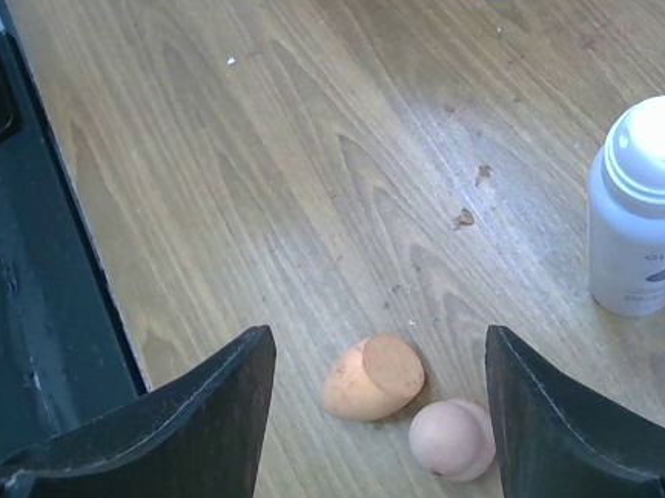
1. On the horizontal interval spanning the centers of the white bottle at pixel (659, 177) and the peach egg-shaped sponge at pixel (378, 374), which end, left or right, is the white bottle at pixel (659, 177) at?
right
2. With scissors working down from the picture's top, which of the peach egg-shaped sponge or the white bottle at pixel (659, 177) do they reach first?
the white bottle
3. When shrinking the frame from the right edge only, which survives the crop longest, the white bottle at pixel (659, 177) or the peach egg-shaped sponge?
the peach egg-shaped sponge
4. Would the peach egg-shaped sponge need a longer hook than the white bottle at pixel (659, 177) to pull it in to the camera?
yes
